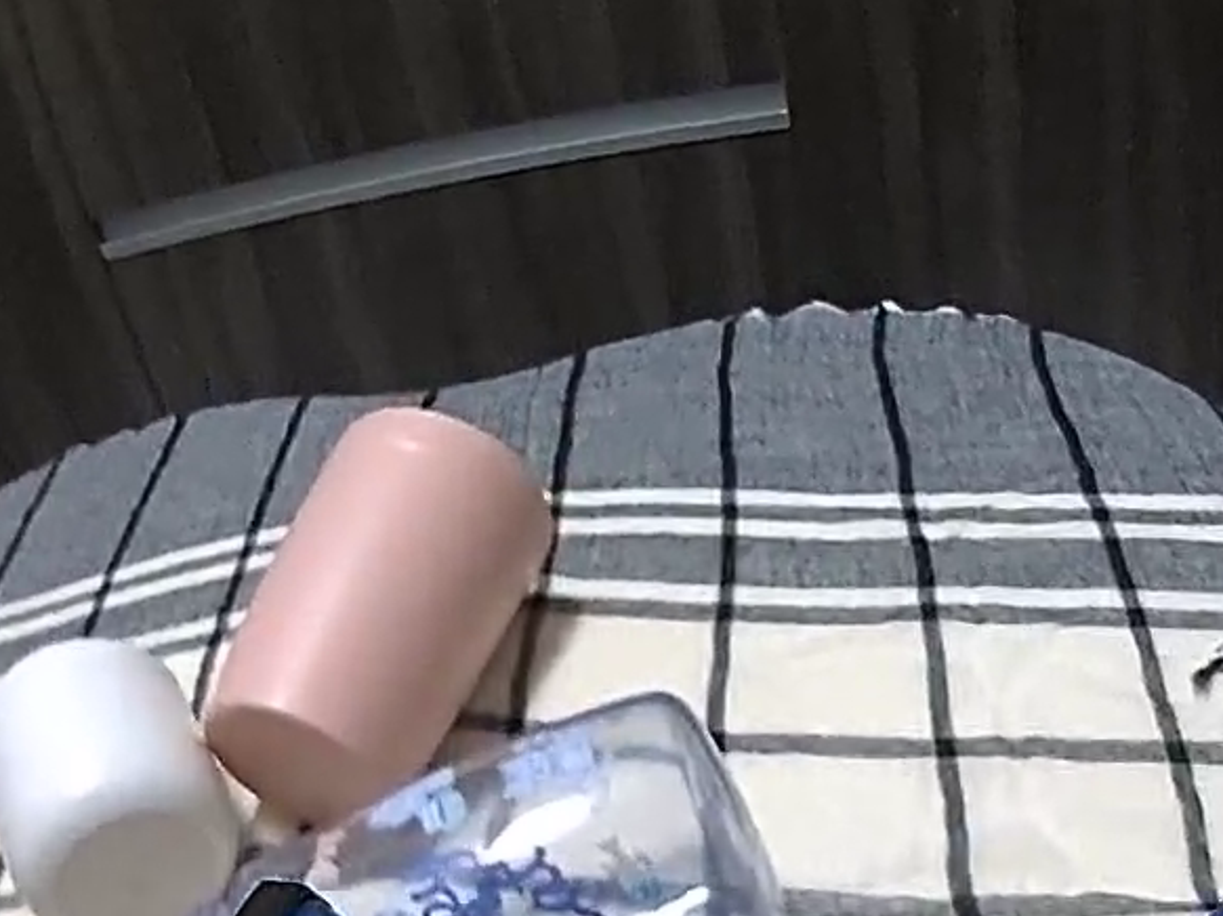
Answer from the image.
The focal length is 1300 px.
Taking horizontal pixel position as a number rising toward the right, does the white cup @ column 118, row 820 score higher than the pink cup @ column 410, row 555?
No
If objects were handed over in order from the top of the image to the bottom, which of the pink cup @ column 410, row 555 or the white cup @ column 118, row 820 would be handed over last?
The white cup
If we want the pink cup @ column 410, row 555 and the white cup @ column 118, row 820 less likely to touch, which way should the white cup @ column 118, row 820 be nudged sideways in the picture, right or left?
Left
